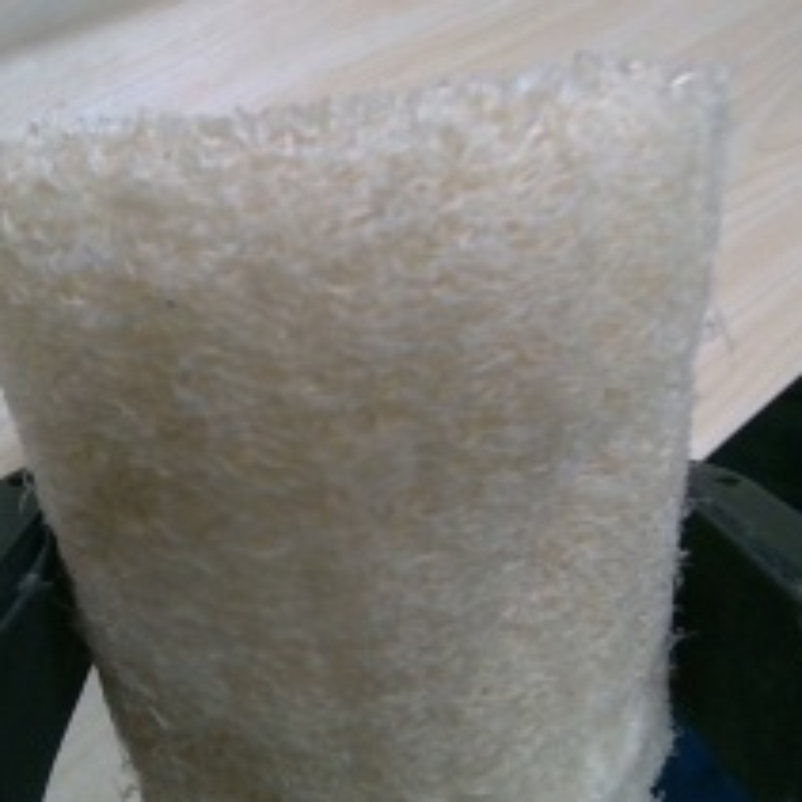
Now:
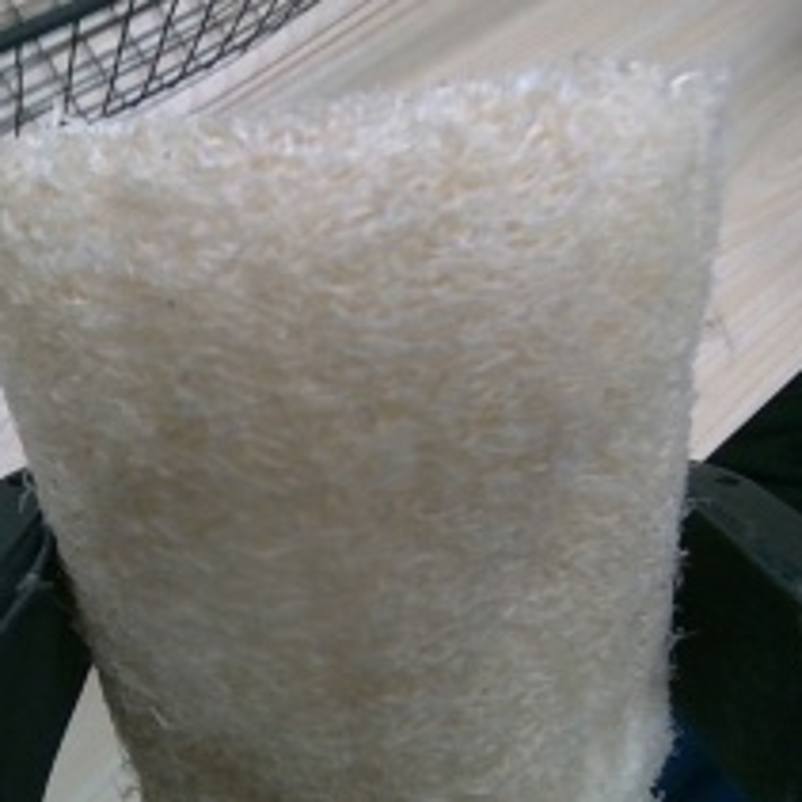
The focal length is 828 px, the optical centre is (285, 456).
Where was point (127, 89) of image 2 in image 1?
out of view
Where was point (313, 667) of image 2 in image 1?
moved
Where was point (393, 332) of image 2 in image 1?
moved
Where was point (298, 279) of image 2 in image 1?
moved
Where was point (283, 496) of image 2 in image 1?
moved
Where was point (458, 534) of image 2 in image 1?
moved
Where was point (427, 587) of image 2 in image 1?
moved
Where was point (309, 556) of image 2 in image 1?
moved
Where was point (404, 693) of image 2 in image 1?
moved
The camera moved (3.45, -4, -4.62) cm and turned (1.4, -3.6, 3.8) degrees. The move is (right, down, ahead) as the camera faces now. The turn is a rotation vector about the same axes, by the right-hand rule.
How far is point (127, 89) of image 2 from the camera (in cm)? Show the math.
In image 1: out of view, so can't triangulate
Depth by eye ≈ 24.1 cm
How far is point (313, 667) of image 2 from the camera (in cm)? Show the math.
In image 1: it moved, so can't triangulate
Depth by eye ≈ 6.6 cm
